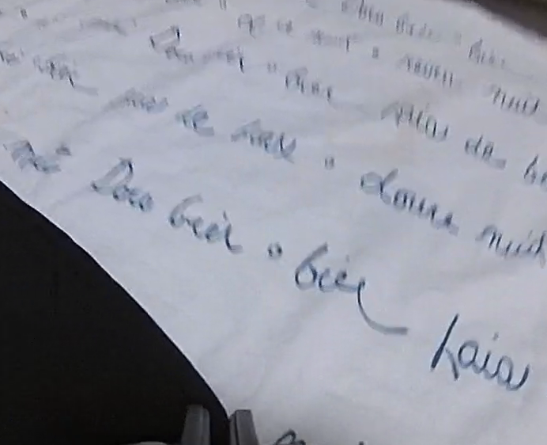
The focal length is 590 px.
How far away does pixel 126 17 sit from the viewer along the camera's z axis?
0.398 meters

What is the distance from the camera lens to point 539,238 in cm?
24.5

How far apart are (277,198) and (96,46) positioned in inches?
7.61

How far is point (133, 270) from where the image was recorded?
215 millimetres

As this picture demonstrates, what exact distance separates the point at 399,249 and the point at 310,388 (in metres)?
0.077

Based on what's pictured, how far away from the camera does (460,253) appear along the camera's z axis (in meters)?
0.234

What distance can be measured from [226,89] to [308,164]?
80 millimetres

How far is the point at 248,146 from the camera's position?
0.281m

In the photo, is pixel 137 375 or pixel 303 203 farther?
pixel 303 203

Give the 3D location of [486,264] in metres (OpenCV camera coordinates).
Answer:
(0.087, 0.016, 0.230)

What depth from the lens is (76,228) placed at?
23.3cm

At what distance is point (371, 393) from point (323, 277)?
2.07 inches

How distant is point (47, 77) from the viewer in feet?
1.098

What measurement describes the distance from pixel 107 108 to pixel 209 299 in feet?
0.491

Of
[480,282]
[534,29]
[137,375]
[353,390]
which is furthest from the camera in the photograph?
[534,29]

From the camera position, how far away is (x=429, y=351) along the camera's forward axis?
19.5cm

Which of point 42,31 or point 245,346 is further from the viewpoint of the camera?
point 42,31

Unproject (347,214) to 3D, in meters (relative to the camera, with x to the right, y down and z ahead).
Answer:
(0.031, -0.004, 0.247)

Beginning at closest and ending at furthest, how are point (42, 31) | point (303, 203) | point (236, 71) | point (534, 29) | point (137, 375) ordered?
point (137, 375) < point (303, 203) < point (236, 71) < point (42, 31) < point (534, 29)

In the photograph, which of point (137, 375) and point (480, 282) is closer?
point (137, 375)

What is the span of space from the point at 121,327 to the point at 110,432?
3.7 cm

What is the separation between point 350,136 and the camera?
293 mm

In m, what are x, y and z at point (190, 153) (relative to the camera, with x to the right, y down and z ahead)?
(-0.039, -0.033, 0.276)
